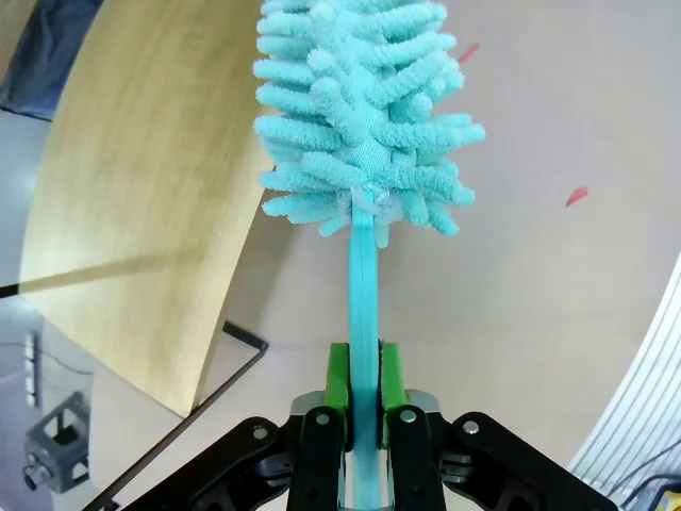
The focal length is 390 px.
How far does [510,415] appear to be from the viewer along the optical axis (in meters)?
0.364

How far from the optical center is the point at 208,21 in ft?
0.658

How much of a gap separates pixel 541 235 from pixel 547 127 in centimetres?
10.8

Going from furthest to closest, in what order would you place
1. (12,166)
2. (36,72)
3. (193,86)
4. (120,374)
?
(12,166)
(36,72)
(120,374)
(193,86)

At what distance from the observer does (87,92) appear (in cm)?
22.0

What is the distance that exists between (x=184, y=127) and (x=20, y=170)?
1629 mm

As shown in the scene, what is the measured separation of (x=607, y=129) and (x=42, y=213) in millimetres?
523

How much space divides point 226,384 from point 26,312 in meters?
2.028

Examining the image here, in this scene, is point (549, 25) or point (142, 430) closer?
point (549, 25)

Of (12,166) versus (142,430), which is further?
(12,166)

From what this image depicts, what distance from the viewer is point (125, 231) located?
0.735 feet

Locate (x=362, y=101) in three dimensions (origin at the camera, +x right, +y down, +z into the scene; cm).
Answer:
(0.7, -4.9, 11.3)

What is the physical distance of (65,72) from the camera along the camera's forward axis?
411 millimetres

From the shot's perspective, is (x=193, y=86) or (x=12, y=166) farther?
(x=12, y=166)

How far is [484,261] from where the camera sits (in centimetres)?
35.2

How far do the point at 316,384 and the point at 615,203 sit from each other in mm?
367

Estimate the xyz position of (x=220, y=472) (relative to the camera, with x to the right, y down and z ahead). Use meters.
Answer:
(-0.029, 0.051, 0.081)

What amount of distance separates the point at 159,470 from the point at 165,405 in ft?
1.031

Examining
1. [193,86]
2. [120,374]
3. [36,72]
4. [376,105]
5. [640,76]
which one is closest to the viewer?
[376,105]

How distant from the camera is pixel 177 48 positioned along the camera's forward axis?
8.08 inches

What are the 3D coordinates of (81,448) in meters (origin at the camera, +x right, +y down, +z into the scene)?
(-1.304, 0.941, 1.468)

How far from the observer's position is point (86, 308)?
238 millimetres

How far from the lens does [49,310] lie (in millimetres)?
247
